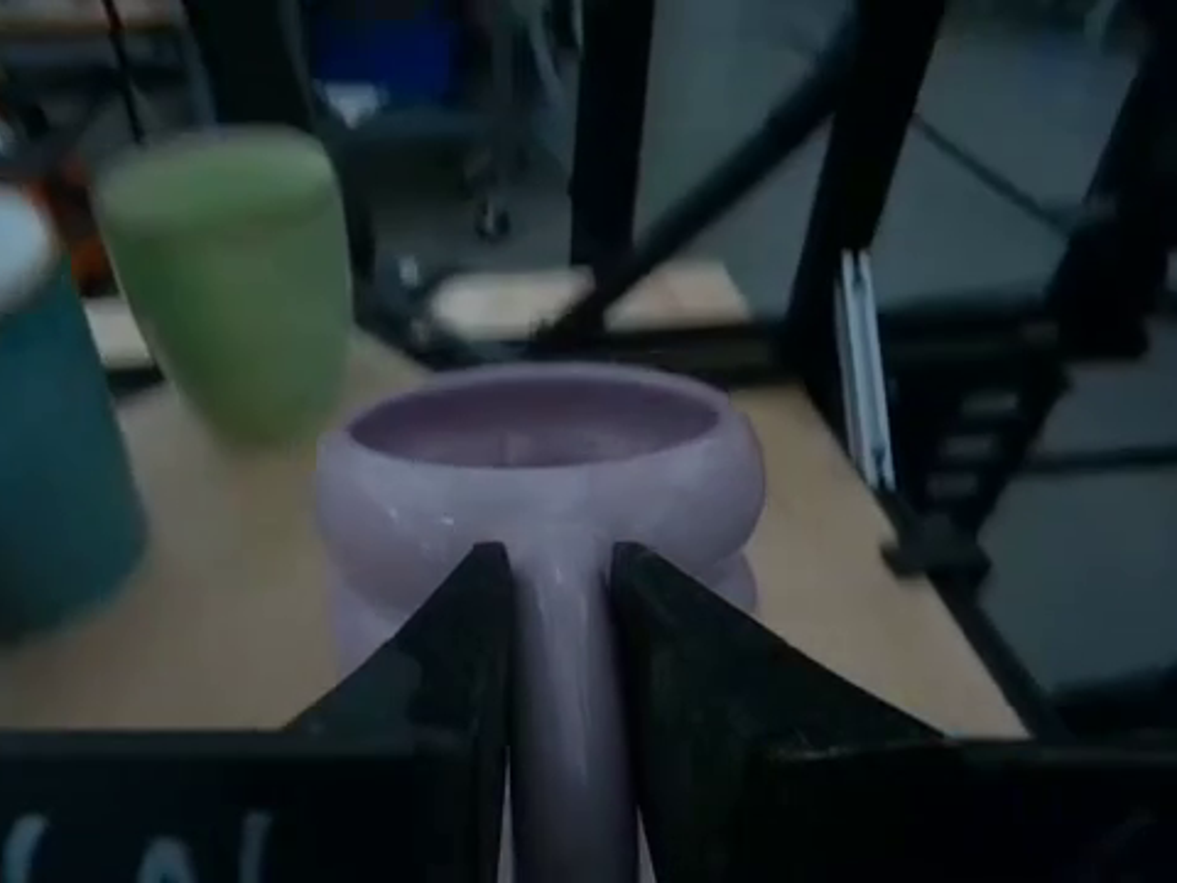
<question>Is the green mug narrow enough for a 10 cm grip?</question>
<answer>Yes.</answer>
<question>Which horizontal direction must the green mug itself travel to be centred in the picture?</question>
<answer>Right.</answer>
